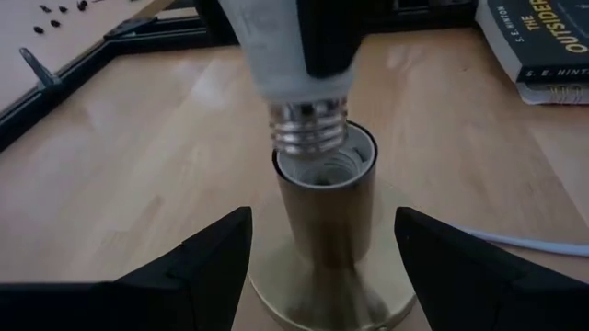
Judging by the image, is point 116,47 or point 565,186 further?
point 116,47

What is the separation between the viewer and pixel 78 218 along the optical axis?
0.219 m

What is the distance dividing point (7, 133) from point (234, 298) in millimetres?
371

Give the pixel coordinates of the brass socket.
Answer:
(322,197)

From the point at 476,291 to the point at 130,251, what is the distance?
0.627 ft

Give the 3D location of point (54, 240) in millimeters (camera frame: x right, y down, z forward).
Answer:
(-171, 51, 208)

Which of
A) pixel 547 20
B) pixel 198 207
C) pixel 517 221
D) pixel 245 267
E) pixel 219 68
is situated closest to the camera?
pixel 245 267

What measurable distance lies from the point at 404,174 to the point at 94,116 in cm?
32.8

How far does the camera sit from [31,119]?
0.332 metres

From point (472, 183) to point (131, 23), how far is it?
0.545 metres

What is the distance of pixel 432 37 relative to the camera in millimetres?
331

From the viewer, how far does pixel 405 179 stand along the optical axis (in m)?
0.194

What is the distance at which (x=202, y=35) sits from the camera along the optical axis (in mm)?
411

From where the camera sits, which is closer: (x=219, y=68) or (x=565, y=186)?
(x=565, y=186)

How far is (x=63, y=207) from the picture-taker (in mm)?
230

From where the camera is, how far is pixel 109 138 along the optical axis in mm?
288

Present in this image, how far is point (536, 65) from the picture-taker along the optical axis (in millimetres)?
217

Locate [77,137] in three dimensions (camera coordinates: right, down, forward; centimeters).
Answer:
(-22.4, -3.1, 30.1)
